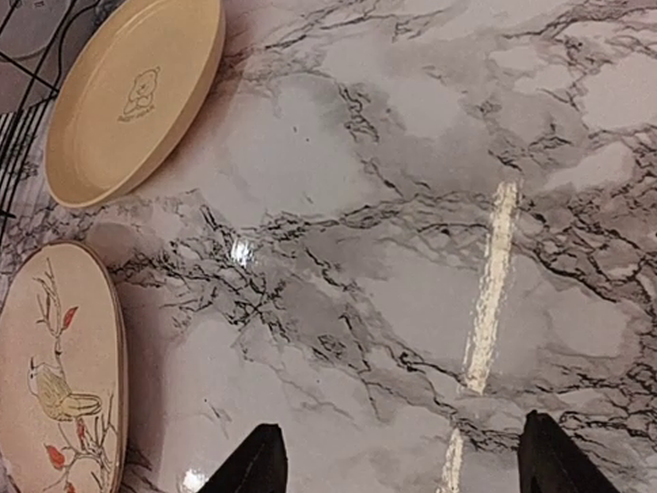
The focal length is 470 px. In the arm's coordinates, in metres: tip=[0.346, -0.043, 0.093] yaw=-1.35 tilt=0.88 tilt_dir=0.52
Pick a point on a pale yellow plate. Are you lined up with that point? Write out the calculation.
Pale yellow plate: at (136, 88)
Spot straight below the gripper: (473, 413)
Offset right in the picture: about -0.241 m
Offset up in the picture: about 0.215 m
Picture right, in the arm's axes = (cos(yaw), sin(yaw)) = (cos(-1.35), sin(-1.35)) = (0.219, -0.976)
Picture up, in the arm's axes = (-sin(yaw), cos(yaw)) = (0.976, 0.219)
Move = offset right * picture right + offset up * picture up = -0.241 * (0.219, -0.976) + 0.215 * (0.976, 0.219) = (0.157, 0.282) m
New position = tip + move = (0.346, -0.043) + (0.157, 0.282) = (0.503, 0.239) m
Length of the move = sqrt(0.157^2 + 0.282^2) = 0.323 m
Lined up (within 0.02 m)? 0.323 >= 0.02, so no
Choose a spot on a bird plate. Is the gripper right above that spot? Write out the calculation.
Bird plate: at (57, 360)
Spot straight below the gripper: (473, 413)
Offset right in the picture: about -0.275 m
Offset up in the picture: about 0.009 m
Picture right, in the arm's axes = (cos(yaw), sin(yaw)) = (cos(-1.35), sin(-1.35)) = (0.219, -0.976)
Picture up, in the arm's axes = (-sin(yaw), cos(yaw)) = (0.976, 0.219)
Move = offset right * picture right + offset up * picture up = -0.275 * (0.219, -0.976) + 0.009 * (0.976, 0.219) = (-0.051, 0.270) m
New position = tip + move = (0.346, -0.043) + (-0.051, 0.270) = (0.295, 0.227) m
Length of the move = sqrt((-0.051)^2 + 0.270^2) = 0.275 m
Lined up (within 0.02 m)? 0.275 >= 0.02, so no
